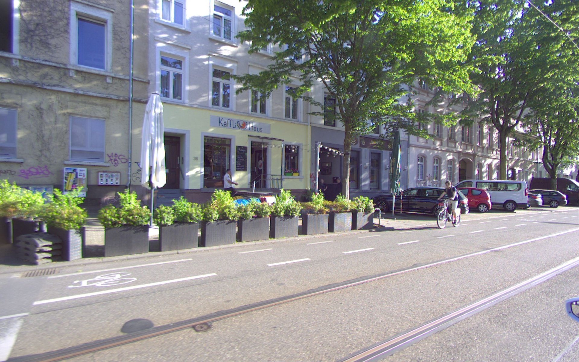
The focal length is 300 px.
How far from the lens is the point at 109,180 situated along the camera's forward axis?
11536mm

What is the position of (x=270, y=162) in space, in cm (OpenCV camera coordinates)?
(-115, -109, 1604)

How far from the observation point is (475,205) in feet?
60.3

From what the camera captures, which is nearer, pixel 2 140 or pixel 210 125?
pixel 2 140

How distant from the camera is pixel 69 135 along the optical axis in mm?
11111

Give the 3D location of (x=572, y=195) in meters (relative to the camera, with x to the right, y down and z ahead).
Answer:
(27.03, 1.12, 28.58)

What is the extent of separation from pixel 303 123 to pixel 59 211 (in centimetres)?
1318

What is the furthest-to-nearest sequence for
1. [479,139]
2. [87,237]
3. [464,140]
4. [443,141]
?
[479,139] > [464,140] > [443,141] > [87,237]

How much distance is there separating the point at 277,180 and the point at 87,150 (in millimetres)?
8680

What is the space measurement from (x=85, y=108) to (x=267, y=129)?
26.3ft

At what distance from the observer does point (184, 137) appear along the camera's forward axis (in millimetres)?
13419

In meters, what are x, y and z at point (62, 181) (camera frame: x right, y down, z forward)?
(-8.20, -0.06, 10.65)

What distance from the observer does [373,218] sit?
12597 millimetres

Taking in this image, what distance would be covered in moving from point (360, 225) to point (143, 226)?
7043mm

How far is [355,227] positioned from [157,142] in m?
6.77

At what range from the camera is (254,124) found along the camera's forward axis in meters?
15.4

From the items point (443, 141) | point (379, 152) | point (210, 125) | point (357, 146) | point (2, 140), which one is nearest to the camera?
point (2, 140)

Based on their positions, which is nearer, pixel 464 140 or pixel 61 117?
pixel 61 117

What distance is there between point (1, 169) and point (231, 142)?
837 cm

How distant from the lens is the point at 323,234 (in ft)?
30.0

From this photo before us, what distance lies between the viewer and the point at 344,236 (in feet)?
28.9

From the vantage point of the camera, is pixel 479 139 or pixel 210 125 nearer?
pixel 210 125

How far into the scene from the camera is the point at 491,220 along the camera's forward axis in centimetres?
1326
